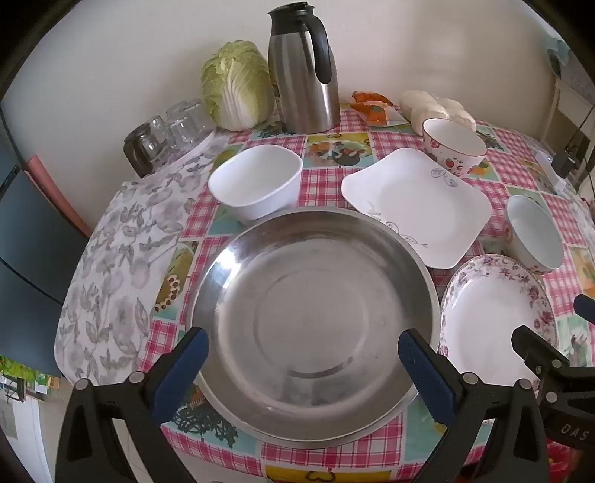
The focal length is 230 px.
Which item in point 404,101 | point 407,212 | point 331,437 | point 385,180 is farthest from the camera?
point 404,101

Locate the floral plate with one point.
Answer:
[495, 316]

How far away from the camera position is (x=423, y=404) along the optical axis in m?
0.16

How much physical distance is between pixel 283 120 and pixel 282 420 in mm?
485

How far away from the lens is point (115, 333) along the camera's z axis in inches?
9.38

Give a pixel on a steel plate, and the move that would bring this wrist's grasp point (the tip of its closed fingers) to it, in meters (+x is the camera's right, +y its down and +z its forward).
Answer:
(312, 320), offset (0.012, 0.022, 0.087)

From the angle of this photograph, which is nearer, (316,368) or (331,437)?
(331,437)

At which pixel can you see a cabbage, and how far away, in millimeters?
(238, 86), 328 millimeters

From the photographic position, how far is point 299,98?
13.27 inches

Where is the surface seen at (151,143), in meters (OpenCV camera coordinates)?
(-0.366, -0.288, 0.414)

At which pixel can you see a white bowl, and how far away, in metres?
(257, 182), 0.316 metres

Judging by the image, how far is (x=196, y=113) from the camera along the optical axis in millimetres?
409

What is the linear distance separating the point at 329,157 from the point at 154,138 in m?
0.44

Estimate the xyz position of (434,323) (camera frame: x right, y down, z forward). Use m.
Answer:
(0.113, 0.053, 0.165)

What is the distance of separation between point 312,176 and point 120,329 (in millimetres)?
365

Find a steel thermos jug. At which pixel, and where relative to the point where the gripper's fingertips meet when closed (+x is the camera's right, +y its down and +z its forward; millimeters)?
(303, 71), offset (5, -363, 162)

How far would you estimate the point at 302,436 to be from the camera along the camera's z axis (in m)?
0.14

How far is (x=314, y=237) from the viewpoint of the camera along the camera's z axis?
0.26 metres

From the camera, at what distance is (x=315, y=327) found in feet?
0.70

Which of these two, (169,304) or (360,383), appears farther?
(169,304)

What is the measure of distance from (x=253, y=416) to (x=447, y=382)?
160mm

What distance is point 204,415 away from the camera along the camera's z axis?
17.2 cm
